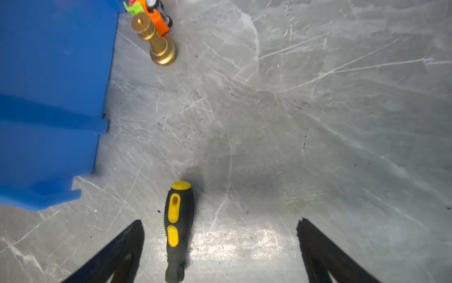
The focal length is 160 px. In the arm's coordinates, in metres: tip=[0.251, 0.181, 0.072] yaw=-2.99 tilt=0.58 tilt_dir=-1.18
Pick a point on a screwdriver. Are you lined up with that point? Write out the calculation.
Screwdriver: at (177, 228)
Going straight down, the gripper lands at: (229, 197)
Error right in the picture: about -0.043 m
Error up in the picture: about -0.020 m
Picture right, in the arm's axes = (cos(yaw), sin(yaw)) = (cos(-2.99), sin(-2.99)) = (-0.989, -0.151)
Picture up, in the arm's axes = (-sin(yaw), cos(yaw)) = (0.151, -0.989)
Move = error right * picture right + error up * picture up = -0.043 * (-0.989, -0.151) + (-0.020) * (0.151, -0.989) = (0.040, 0.026) m
Target = tip + move = (0.251, 0.181) + (0.040, 0.026) = (0.291, 0.207) m
Length of the move = sqrt(0.040^2 + 0.026^2) = 0.048 m
Lined up (within 0.02 m)? 0.048 >= 0.02, so no
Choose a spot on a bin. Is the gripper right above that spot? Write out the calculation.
Bin: at (48, 97)
Going straight down, the gripper lands at: (229, 197)
Error right in the picture: about -0.135 m
Error up in the picture: about 0.082 m
Picture right, in the arm's axes = (cos(yaw), sin(yaw)) = (cos(-2.99), sin(-2.99)) = (-0.989, -0.151)
Picture up, in the arm's axes = (-sin(yaw), cos(yaw)) = (0.151, -0.989)
Move = error right * picture right + error up * picture up = -0.135 * (-0.989, -0.151) + 0.082 * (0.151, -0.989) = (0.146, -0.061) m
Target = tip + move = (0.251, 0.181) + (0.146, -0.061) = (0.397, 0.120) m
Length of the move = sqrt(0.146^2 + (-0.061)^2) = 0.158 m
Lined up (within 0.02 m)? 0.158 >= 0.02, so no
